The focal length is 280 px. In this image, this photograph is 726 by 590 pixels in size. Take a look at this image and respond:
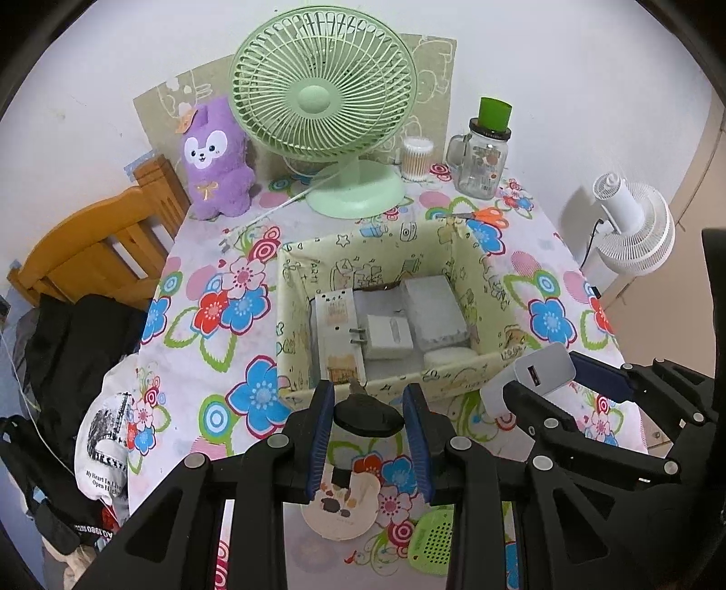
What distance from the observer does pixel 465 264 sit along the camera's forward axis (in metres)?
0.273

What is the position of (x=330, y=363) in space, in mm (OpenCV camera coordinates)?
(-35, 46, 270)

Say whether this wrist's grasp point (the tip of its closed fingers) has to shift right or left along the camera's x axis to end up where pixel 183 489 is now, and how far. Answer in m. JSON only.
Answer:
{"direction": "left", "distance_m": 0.047}

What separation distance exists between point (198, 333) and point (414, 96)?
39.7 centimetres

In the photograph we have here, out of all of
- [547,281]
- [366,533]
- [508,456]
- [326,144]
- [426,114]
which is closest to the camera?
[366,533]

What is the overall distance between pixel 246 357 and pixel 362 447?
16.8 centimetres

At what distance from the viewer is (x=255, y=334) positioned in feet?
1.056

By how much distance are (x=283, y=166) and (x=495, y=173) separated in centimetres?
40.1

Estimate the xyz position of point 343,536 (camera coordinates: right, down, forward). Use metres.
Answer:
(-0.021, 0.205, 0.201)

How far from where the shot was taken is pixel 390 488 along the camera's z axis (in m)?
0.232

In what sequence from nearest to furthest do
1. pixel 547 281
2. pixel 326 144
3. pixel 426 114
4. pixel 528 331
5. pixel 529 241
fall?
1. pixel 326 144
2. pixel 528 331
3. pixel 547 281
4. pixel 529 241
5. pixel 426 114

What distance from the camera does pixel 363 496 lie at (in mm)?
221

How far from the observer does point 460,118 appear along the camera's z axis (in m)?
0.431

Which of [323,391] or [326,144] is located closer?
[323,391]

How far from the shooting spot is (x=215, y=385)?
0.289m

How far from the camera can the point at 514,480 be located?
0.062m

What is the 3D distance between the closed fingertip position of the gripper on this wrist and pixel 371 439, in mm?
155

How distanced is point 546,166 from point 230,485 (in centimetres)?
80.7

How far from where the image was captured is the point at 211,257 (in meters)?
0.395

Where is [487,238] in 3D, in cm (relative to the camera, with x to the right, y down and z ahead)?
(18.9, -12.3, 39.4)

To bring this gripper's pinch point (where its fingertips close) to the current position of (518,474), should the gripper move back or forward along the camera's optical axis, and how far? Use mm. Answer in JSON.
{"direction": "back", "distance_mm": 67}

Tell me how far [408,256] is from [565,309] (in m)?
0.248

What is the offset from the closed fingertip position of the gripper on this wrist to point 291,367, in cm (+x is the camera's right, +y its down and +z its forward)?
(-5.7, 0.4, 7.7)

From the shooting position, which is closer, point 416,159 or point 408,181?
point 416,159

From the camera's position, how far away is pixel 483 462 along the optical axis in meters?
0.066

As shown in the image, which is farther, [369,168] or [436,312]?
[369,168]

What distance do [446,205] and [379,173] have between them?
13.4 cm
